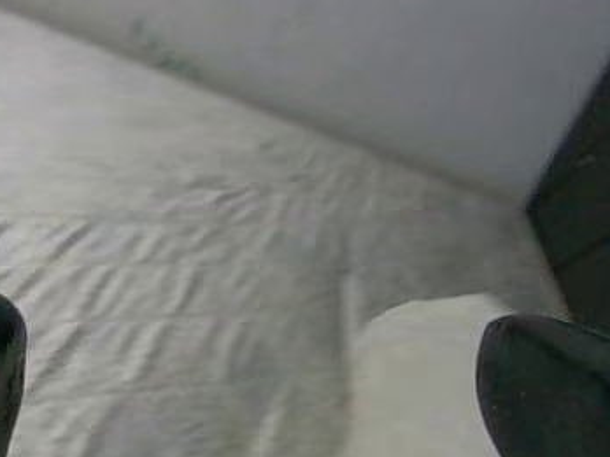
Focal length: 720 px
closer one? the point at 186,321 / the point at 258,160
=> point at 186,321
How far is the point at 70,279 from me, looking through this camera, in cm? Leave out the unit.
=> 70.0
Camera-to-point at 230,158 range, in cm? Leave out the unit.
=> 113.1
Who is nearer to the camera, the point at 212,251 or the point at 475,277?
=> point at 212,251
Is the point at 179,277 more distant from the camera than 120 cm? (Y/N)
=> N
Distance, the point at 258,160 to the point at 230,158, in cm? Leave out the unit.
=> 5.4
